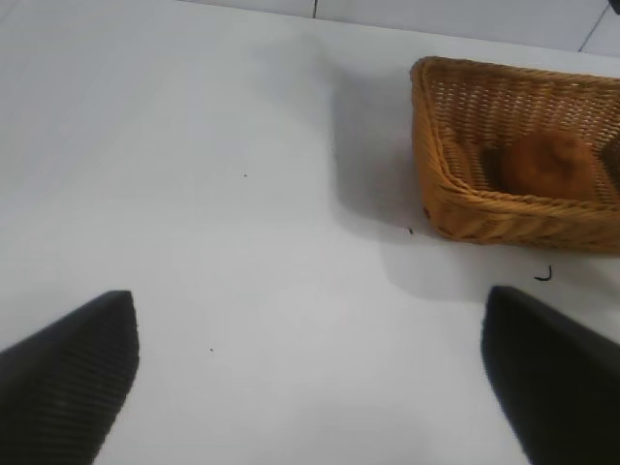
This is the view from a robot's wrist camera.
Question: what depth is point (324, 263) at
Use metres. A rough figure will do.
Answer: 0.44 m

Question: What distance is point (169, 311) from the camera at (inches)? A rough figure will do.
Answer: 16 in

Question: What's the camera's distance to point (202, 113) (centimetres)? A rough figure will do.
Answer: 54 cm

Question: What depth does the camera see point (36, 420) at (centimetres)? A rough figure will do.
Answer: 8 cm

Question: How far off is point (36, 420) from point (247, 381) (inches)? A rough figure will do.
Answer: 12 in

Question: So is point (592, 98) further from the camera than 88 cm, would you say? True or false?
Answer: false

